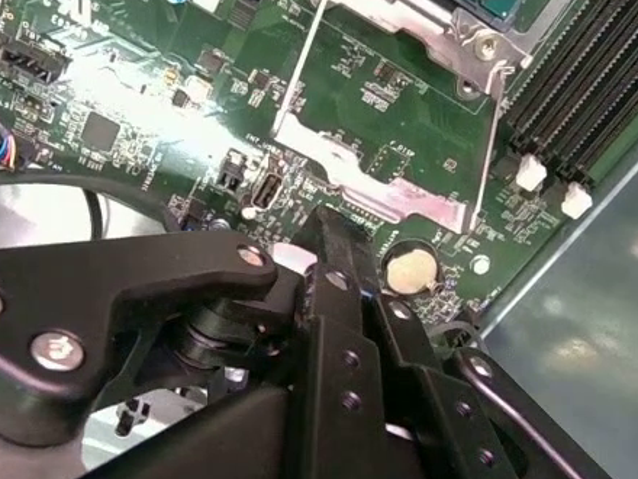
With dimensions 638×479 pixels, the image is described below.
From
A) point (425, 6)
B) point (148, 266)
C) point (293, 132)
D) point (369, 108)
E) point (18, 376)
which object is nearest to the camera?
point (18, 376)

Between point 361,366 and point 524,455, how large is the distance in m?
0.039

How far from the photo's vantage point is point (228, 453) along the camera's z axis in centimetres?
7.0

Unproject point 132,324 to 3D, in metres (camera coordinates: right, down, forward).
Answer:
(-0.030, 0.013, 0.089)

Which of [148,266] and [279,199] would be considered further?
[279,199]

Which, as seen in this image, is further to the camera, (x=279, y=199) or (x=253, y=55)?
(x=279, y=199)

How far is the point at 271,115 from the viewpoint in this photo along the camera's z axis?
19.6cm

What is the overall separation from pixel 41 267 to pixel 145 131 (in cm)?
12.6

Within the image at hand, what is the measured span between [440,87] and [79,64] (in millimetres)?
118

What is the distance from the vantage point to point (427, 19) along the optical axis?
0.179 meters

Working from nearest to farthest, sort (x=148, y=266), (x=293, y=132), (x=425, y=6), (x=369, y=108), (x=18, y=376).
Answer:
(x=18, y=376)
(x=148, y=266)
(x=293, y=132)
(x=425, y=6)
(x=369, y=108)

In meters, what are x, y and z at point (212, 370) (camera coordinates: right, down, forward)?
(-0.020, 0.025, 0.107)

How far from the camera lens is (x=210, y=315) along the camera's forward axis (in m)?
0.106

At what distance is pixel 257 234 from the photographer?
21.8cm

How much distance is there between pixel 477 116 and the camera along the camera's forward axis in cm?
20.0

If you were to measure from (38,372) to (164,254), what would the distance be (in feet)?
0.124

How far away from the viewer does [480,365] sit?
121 mm

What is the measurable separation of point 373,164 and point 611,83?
0.267 ft

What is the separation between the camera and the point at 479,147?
205 millimetres

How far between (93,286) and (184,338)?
0.029 m

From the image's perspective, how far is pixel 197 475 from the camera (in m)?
0.065

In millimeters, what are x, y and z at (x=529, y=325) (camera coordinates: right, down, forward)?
(78, 32, 216)

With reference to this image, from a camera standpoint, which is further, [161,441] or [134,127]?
[134,127]
